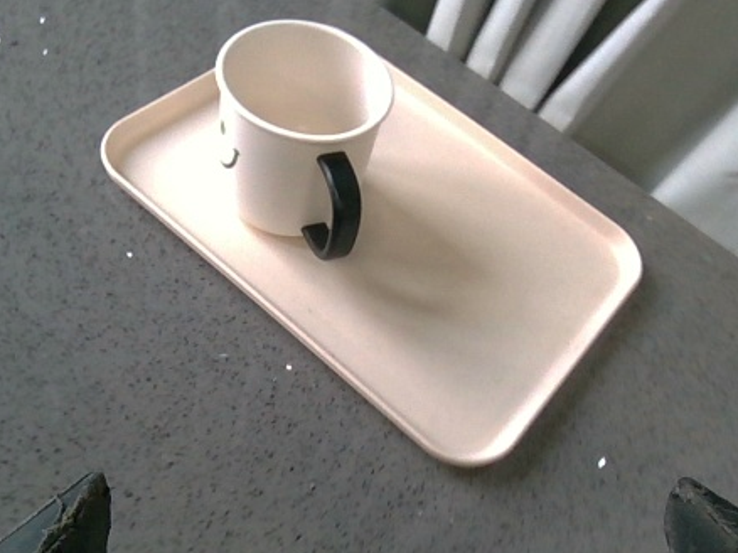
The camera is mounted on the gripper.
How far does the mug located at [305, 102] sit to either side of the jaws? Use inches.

0.9 inches to the left.

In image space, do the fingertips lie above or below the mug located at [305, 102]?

Below.

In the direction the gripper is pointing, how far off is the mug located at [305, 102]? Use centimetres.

29.5 centimetres.

